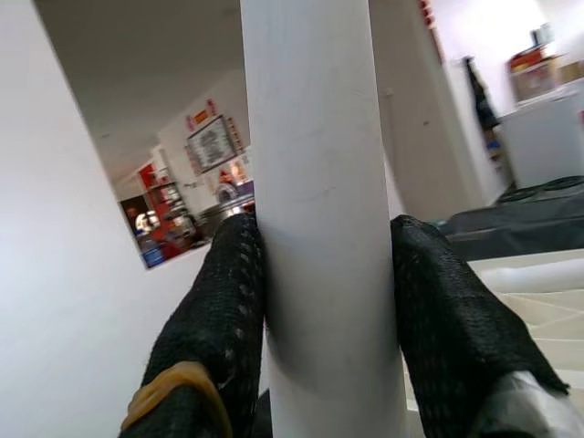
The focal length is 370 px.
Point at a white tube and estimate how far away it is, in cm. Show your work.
Location: (335, 369)
Edge pixels: (259, 223), (387, 213)
Size in the image = sqrt((387 - 259)^2 + (223 - 213)^2) = 128 px
Real size ≈ 2.9 cm
Distance from the camera = focal length * real size / size in the image = 370 * 2.9 / 128 = 8.4 cm
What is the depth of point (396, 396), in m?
0.082
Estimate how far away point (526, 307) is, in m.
0.431
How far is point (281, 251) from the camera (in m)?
0.080
